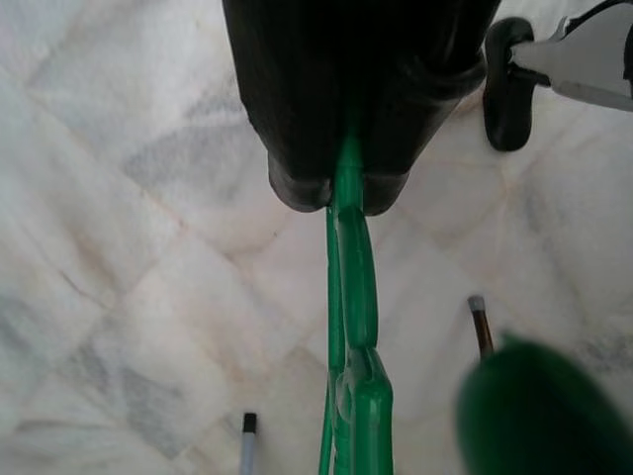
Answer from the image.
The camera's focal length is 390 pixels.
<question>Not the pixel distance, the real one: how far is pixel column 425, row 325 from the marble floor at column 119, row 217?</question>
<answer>~52.7 cm</answer>
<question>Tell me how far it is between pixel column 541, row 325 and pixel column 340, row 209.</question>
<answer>~72.7 cm</answer>
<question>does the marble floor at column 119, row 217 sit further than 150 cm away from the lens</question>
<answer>No</answer>
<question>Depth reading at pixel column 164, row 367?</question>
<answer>~67.2 cm</answer>
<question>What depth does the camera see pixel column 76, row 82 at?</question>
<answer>~58.5 cm</answer>
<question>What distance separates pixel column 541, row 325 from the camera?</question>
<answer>~67.5 cm</answer>
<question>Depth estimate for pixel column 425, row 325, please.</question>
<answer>~66.2 cm</answer>
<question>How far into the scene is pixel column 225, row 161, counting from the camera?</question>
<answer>~60.9 cm</answer>
